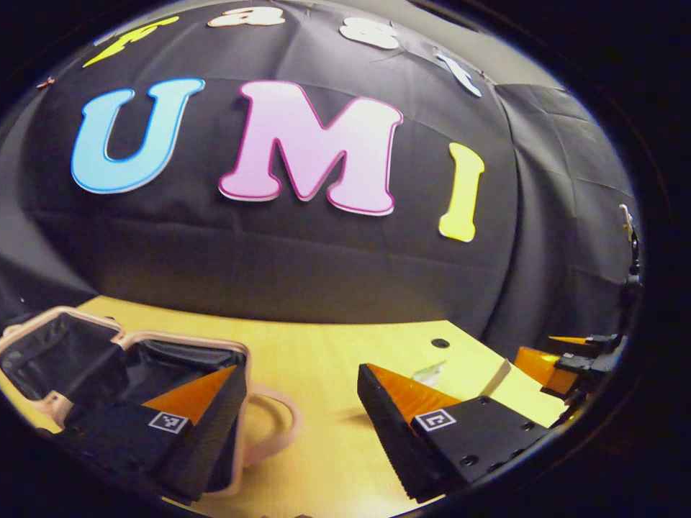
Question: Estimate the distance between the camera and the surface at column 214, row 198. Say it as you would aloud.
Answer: Thirty-six centimetres.

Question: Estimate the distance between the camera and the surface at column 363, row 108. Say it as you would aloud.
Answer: Thirty-nine centimetres.

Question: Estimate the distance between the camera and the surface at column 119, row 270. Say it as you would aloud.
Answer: Thirty-five centimetres.

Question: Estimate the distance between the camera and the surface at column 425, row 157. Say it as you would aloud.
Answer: Forty-eight centimetres.

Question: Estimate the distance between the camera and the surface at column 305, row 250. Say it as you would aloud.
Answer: Forty-seven centimetres.

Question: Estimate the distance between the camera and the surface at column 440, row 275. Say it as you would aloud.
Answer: Sixty centimetres.

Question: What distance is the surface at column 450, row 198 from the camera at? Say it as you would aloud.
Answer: Fifty-three centimetres.

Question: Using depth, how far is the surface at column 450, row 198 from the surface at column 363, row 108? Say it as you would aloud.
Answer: Thirty-two centimetres.

